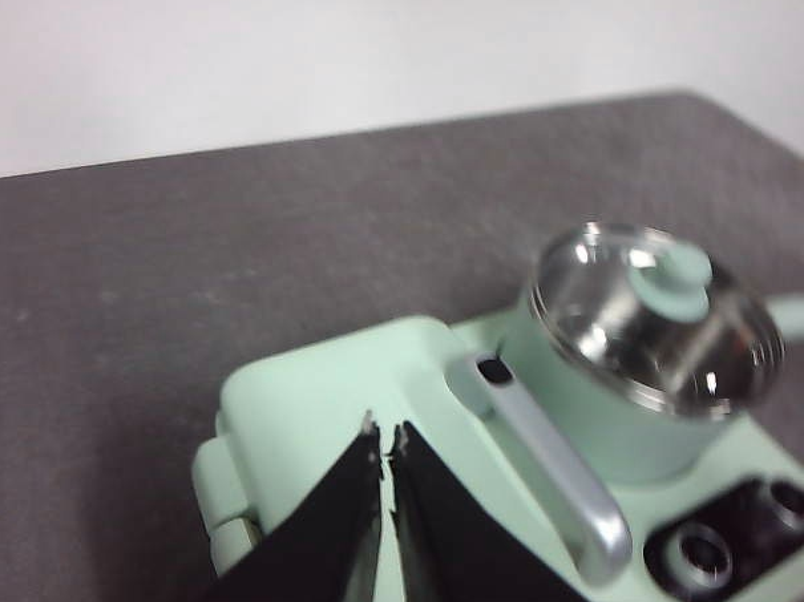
Input: How far does the hand have to reach forward to get level with the flat griddle lid at (x=326, y=398)? Round it. Spell it out.
Output: Twenty-one centimetres.
Input: left or right for the flat griddle lid at (x=326, y=398)
Output: Left.
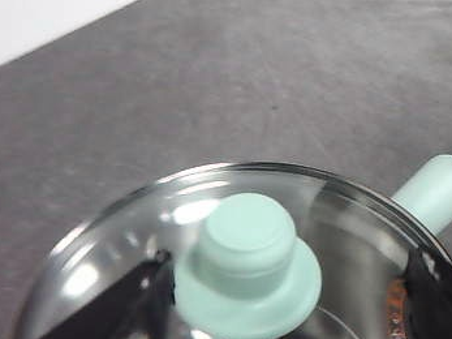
Input: How far does the hand have to reach forward to get level with the lid knob at (x=246, y=250)? Round it. Spell it out.
Output: Four centimetres.
Input: left or right for the lid knob at (x=246, y=250)
Output: Left.
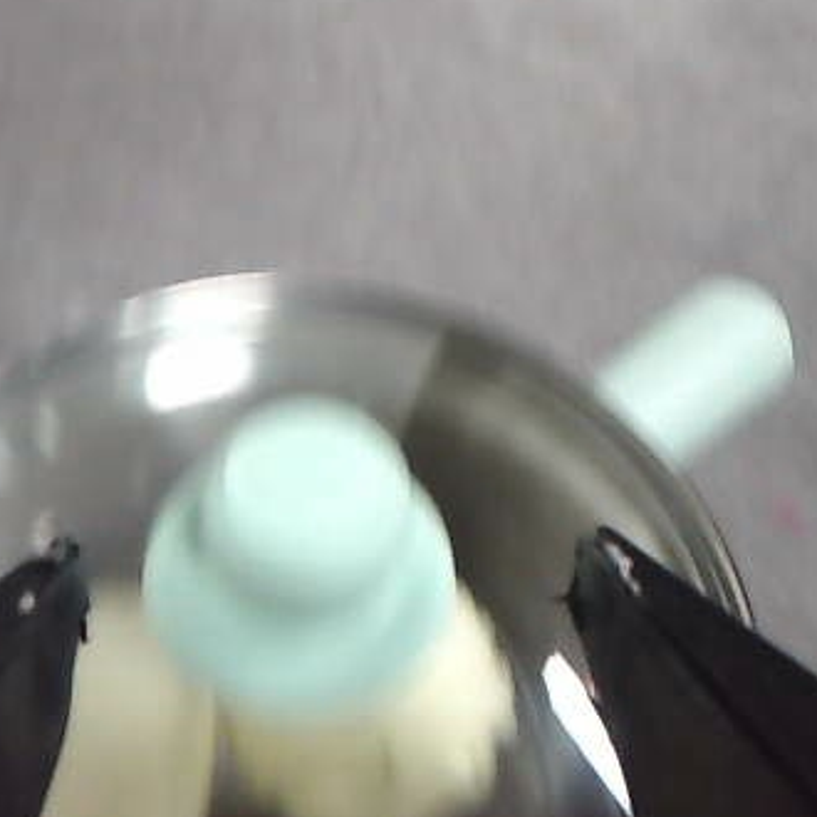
Input: How far does the hand have to reach forward to get level with the knob at (x=295, y=548)? Round it. Spell it out.
Output: Two centimetres.
